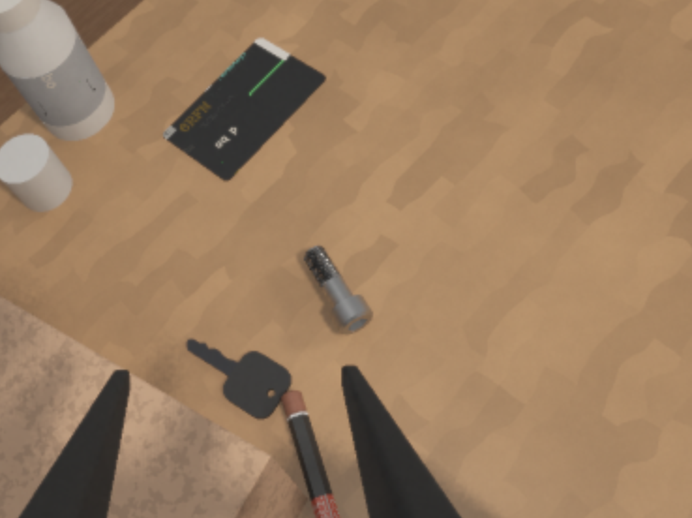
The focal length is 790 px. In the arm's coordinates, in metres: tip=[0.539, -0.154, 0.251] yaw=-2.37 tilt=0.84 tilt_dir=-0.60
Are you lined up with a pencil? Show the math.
Pencil: at (323, 500)
Where the gripper would land, going straight down: (335, 511)
Gap right in the image ~ -0.005 m
Gap up in the image ~ 0.005 m
Image right, in the arm's axes = (cos(yaw), sin(yaw)) = (cos(-2.37), sin(-2.37)) = (-0.717, -0.697)
Image up, in the arm's axes = (-sin(yaw), cos(yaw)) = (0.697, -0.717)
Move = gap right * image right + gap up * image up = -0.005 * (-0.717, -0.697) + 0.005 * (0.697, -0.717) = (0.007, 0.000) m
Goal = tip + move = (0.539, -0.154) + (0.007, 0.000) = (0.546, -0.154) m
Distance to move = sqrt(0.007**2 + 0.000**2) = 0.007 m
Lined up (within 0.02 m)? 0.007 < 0.02, so yes
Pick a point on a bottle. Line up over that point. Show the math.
Bottle: at (44, 55)
Where the gripper would land, going straight down: (335, 511)
Gap right in the image ~ -0.128 m
Gap up in the image ~ 0.222 m
Image right, in the arm's axes = (cos(yaw), sin(yaw)) = (cos(-2.37), sin(-2.37)) = (-0.717, -0.697)
Image up, in the arm's axes = (-sin(yaw), cos(yaw)) = (0.697, -0.717)
Move = gap right * image right + gap up * image up = -0.128 * (-0.717, -0.697) + 0.222 * (0.697, -0.717) = (0.247, -0.070) m
Goal = tip + move = (0.539, -0.154) + (0.247, -0.070) = (0.786, -0.224) m
Distance to move = sqrt(0.247**2 + (-0.070)**2) = 0.257 m
Lined up already (within 0.02 m)? 0.257 >= 0.02, so no
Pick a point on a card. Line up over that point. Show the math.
Card: at (244, 107)
Where the gripper would land, going straight down: (335, 511)
Gap right in the image ~ -0.038 m
Gap up in the image ~ 0.224 m
Image right, in the arm's axes = (cos(yaw), sin(yaw)) = (cos(-2.37), sin(-2.37)) = (-0.717, -0.697)
Image up, in the arm's axes = (-sin(yaw), cos(yaw)) = (0.697, -0.717)
Move = gap right * image right + gap up * image up = -0.038 * (-0.717, -0.697) + 0.224 * (0.697, -0.717) = (0.183, -0.134) m
Goal = tip + move = (0.539, -0.154) + (0.183, -0.134) = (0.722, -0.288) m
Distance to move = sqrt(0.183**2 + (-0.134)**2) = 0.227 m
Lined up already (within 0.02 m)? 0.227 >= 0.02, so no
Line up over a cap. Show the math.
Cap: at (32, 173)
Where the gripper would land, going straight down: (335, 511)
Gap right in the image ~ -0.147 m
Gap up in the image ~ 0.177 m
Image right, in the arm's axes = (cos(yaw), sin(yaw)) = (cos(-2.37), sin(-2.37)) = (-0.717, -0.697)
Image up, in the arm's axes = (-sin(yaw), cos(yaw)) = (0.697, -0.717)
Move = gap right * image right + gap up * image up = -0.147 * (-0.717, -0.697) + 0.177 * (0.697, -0.717) = (0.229, -0.024) m
Goal = tip + move = (0.539, -0.154) + (0.229, -0.024) = (0.768, -0.178) m
Distance to move = sqrt(0.229**2 + (-0.024)**2) = 0.230 m
Lined up already (within 0.02 m)? 0.230 >= 0.02, so no
